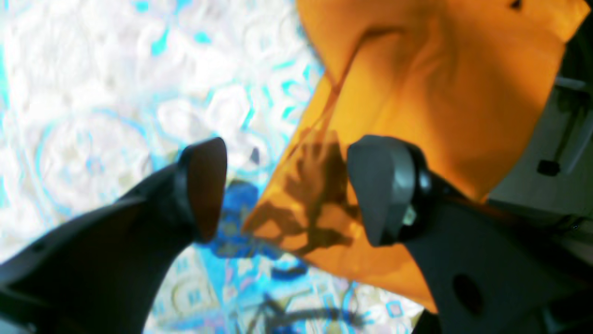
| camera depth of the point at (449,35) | 19 centimeters |
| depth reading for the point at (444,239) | 7 centimeters |
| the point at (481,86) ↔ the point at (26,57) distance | 33 centimeters |
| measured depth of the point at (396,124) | 19 centimeters |
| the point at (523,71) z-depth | 19 centimeters |
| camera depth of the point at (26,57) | 18 centimeters |
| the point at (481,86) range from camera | 19 centimeters |
